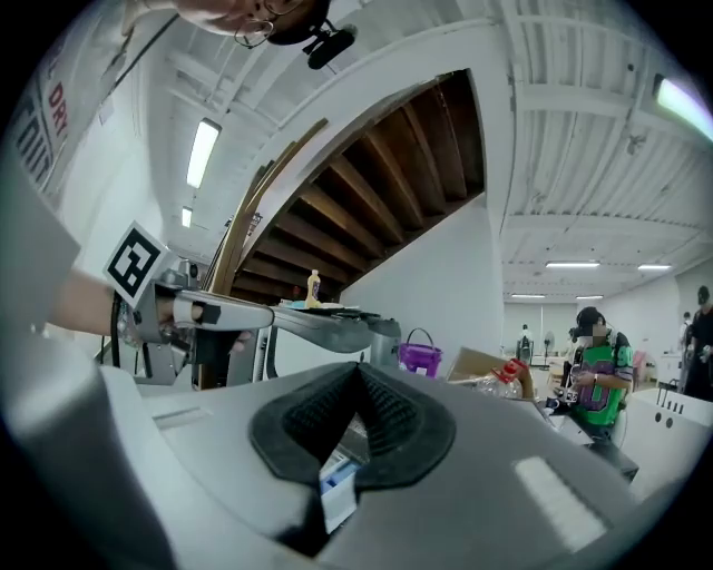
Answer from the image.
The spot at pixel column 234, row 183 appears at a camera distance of 1.9 metres.
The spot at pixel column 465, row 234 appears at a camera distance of 1.5 metres.
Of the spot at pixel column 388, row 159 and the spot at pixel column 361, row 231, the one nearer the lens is the spot at pixel column 388, row 159.
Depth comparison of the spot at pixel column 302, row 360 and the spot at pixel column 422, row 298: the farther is the spot at pixel column 422, row 298.
